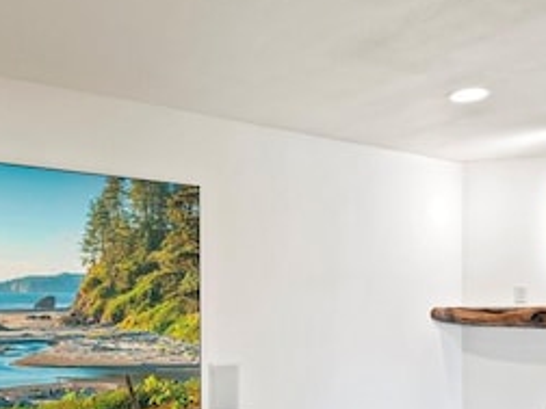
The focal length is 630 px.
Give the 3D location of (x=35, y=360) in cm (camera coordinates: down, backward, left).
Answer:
(69, -261, 105)

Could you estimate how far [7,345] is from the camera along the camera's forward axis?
2551 millimetres

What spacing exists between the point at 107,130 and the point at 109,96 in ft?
0.53

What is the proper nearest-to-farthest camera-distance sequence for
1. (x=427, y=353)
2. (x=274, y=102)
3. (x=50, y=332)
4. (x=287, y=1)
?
(x=287, y=1) → (x=50, y=332) → (x=274, y=102) → (x=427, y=353)

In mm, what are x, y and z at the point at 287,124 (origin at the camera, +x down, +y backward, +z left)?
(-424, -3584, -61)

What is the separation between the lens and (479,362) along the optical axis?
4.43m

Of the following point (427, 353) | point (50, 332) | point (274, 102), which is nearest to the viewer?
point (50, 332)

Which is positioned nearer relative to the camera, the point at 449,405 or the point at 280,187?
the point at 280,187

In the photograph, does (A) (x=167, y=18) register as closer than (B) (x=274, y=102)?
Yes

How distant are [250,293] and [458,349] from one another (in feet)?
6.12

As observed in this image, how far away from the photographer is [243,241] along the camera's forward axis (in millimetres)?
3417

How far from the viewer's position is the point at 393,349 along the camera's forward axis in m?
4.06

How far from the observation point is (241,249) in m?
3.40

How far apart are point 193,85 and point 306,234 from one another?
47.4 inches

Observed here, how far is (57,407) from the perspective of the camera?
262 cm

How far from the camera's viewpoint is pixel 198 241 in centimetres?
322

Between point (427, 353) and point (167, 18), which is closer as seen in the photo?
point (167, 18)

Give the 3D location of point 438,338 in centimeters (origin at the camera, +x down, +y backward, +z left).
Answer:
(94, -435, -113)

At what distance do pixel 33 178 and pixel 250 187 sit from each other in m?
1.21

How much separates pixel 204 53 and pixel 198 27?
0.23 m

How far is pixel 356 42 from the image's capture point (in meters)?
2.51

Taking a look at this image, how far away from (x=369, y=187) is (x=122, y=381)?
2036mm

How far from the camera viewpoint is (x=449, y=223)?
4548 millimetres
